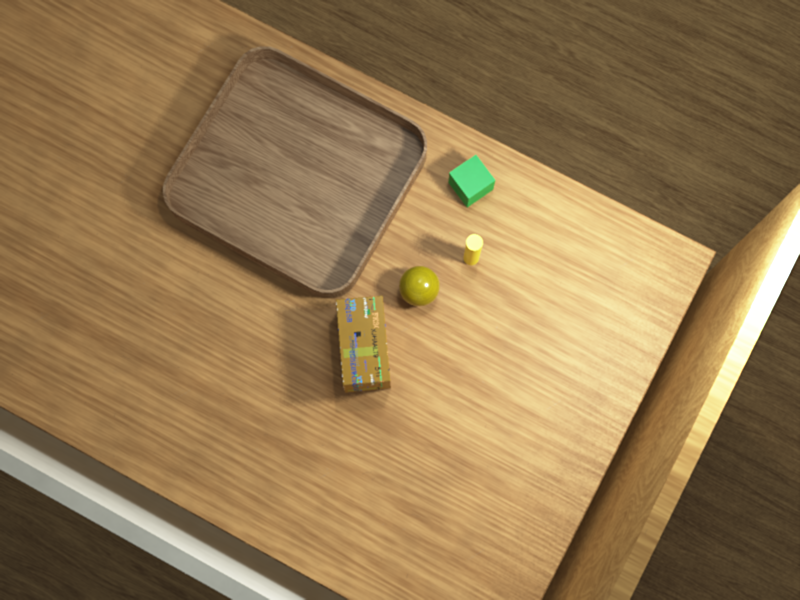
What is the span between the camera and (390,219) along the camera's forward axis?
5.945 ft

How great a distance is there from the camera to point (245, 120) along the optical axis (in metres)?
1.86

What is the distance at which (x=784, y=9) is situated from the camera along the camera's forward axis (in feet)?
8.69

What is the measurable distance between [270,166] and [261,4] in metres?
0.91

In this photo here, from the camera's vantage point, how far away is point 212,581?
1432 millimetres

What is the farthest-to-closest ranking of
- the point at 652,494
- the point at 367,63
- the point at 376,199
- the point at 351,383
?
the point at 367,63 → the point at 376,199 → the point at 351,383 → the point at 652,494

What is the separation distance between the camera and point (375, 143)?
1854 millimetres

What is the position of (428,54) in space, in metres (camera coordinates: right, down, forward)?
(0.059, -0.506, 2.629)

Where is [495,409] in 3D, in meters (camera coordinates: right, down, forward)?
(0.133, 0.153, 1.777)

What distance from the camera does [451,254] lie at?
71.77 inches

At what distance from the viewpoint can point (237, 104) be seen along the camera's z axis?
186.7 cm

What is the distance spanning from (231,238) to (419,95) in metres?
0.90

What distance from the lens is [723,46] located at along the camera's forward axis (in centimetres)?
263.1

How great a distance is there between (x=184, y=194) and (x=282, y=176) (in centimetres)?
14.3

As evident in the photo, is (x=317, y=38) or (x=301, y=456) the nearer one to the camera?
(x=301, y=456)

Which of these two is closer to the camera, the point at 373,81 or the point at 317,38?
the point at 373,81

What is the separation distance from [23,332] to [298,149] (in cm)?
46.9
